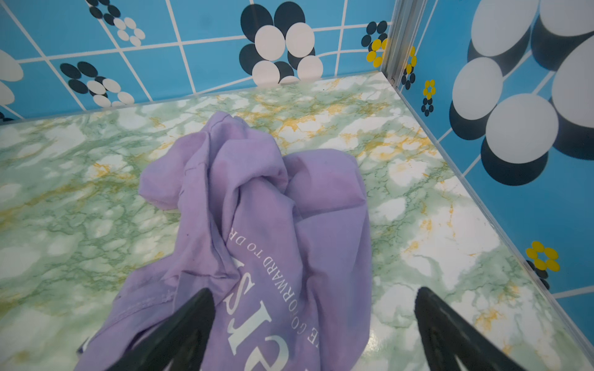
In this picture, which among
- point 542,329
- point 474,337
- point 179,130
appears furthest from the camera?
point 179,130

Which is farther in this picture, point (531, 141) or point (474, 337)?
point (531, 141)

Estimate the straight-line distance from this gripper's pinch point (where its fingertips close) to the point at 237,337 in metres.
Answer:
0.099

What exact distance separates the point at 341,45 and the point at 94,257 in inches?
18.82

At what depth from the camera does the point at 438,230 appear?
0.239m

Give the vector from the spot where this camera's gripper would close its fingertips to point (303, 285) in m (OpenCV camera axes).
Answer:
(-0.007, 0.040, 0.096)

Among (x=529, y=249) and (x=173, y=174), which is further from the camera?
(x=529, y=249)

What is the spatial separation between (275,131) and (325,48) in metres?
0.205

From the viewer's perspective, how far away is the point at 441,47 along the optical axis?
0.342 meters

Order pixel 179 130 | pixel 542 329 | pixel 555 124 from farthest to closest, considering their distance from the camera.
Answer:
pixel 179 130 > pixel 555 124 > pixel 542 329

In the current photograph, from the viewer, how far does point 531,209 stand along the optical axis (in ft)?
0.821

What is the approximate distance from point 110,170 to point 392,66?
515mm

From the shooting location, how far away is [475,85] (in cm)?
29.6

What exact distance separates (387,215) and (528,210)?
0.173 meters

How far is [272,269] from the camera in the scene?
18.6 centimetres

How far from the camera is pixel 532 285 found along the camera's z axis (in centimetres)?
20.7

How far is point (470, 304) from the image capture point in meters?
0.198

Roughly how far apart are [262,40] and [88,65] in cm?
29.3

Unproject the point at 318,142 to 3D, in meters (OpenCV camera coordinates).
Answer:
(0.009, -0.053, 0.316)

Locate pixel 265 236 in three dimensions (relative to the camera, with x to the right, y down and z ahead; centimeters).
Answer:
(-4.4, 4.9, 19.3)

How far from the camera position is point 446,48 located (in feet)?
1.089

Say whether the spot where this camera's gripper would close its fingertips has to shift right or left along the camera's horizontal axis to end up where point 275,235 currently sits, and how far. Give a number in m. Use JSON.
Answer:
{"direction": "left", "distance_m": 0.033}

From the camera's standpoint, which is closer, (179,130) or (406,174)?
(406,174)

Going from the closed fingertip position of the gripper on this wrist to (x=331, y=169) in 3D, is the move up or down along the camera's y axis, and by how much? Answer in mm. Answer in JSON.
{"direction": "up", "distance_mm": 62}

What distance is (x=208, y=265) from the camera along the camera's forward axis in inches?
7.21

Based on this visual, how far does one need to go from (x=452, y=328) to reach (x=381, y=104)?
0.348 meters

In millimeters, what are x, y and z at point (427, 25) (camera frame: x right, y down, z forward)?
(197, -252, 361)
